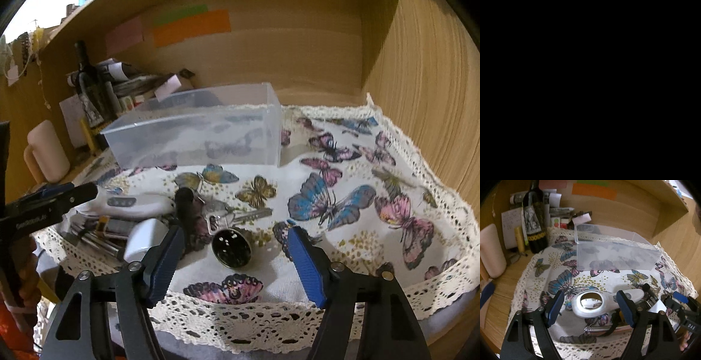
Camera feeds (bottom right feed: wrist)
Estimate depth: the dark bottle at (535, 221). around 170 mm
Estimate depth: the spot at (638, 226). around 383 mm
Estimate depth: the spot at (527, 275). around 155 mm
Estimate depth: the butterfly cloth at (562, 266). around 198 mm
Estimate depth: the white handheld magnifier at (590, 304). around 112 mm
